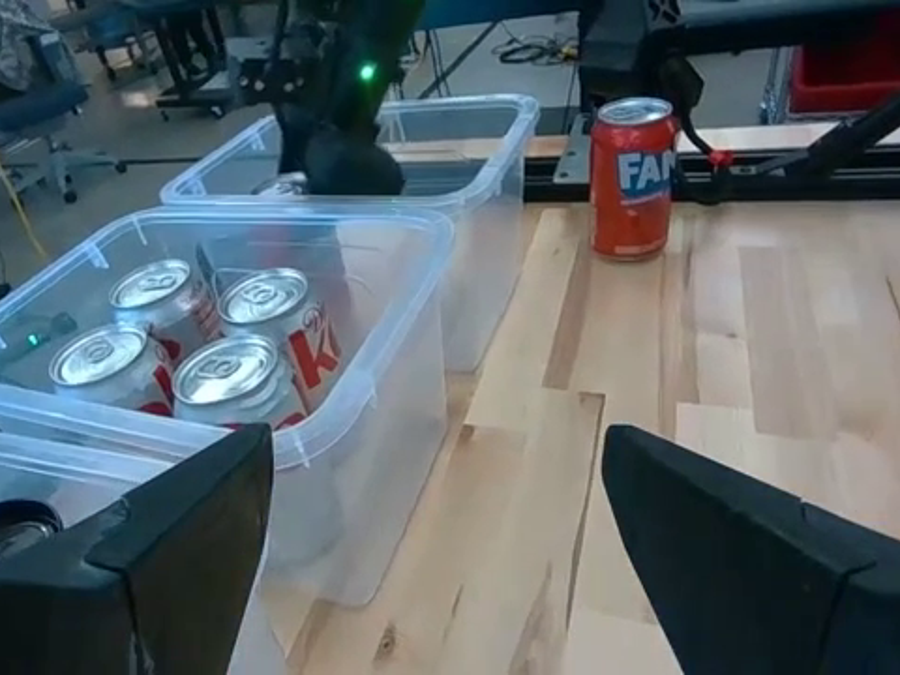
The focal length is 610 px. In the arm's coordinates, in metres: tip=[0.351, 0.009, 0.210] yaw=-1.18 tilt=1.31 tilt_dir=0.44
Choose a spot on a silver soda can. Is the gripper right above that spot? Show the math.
Silver soda can: pixel (270, 308)
Spot straight below the gripper: below the image
Offset right in the image ~ -0.092 m
Offset up in the image ~ 0.213 m
Image right, in the arm's axes = (cos(yaw), sin(yaw)) = (cos(-1.18), sin(-1.18)) = (0.381, -0.925)
Image up, in the arm's axes = (-sin(yaw), cos(yaw)) = (0.925, 0.381)
Move = offset right * image right + offset up * image up = -0.092 * (0.381, -0.925) + 0.213 * (0.925, 0.381) = (0.162, 0.166) m
Target = tip + move = (0.351, 0.009) + (0.162, 0.166) = (0.513, 0.175) m
Distance to move = sqrt(0.162**2 + 0.166**2) = 0.232 m
Lined up (within 0.02 m)? 0.232 >= 0.02, so no
